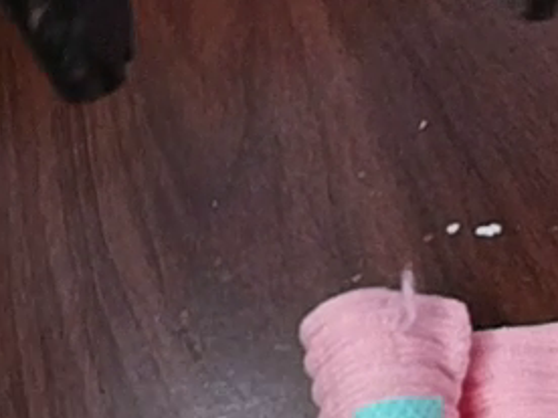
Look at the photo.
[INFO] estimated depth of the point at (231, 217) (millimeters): 156
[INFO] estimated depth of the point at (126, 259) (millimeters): 162
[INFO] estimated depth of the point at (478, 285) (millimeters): 123
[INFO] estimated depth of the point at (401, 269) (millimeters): 131
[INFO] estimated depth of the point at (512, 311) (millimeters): 117
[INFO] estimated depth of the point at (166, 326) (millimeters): 146
